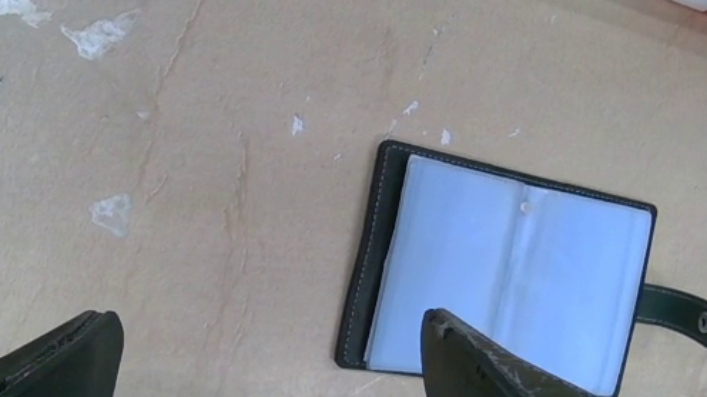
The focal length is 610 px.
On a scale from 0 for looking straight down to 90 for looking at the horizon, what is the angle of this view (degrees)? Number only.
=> 21
